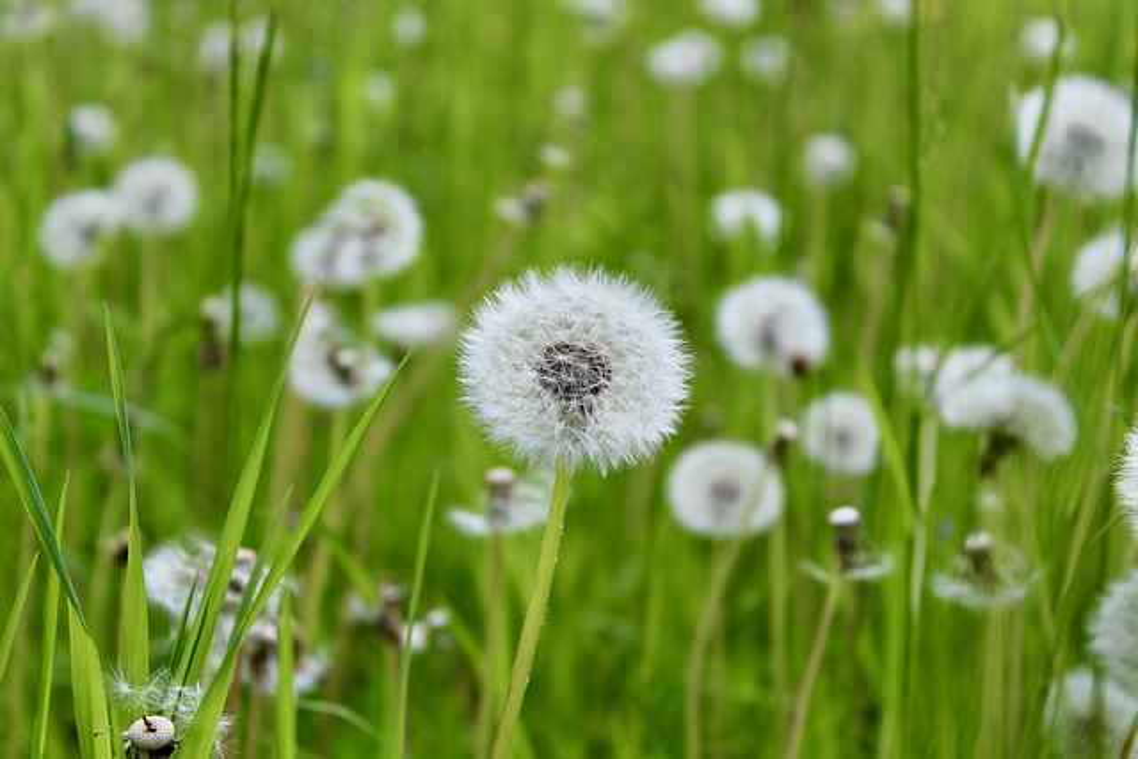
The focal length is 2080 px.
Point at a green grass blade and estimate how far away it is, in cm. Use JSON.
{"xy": [235, 528], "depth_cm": 38.2}
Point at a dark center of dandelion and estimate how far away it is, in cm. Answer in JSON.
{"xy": [573, 375], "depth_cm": 40.4}
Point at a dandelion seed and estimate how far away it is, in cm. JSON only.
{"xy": [575, 368], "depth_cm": 40.6}
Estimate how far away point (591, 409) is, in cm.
40.3
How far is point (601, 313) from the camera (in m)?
0.42
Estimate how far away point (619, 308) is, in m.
0.42
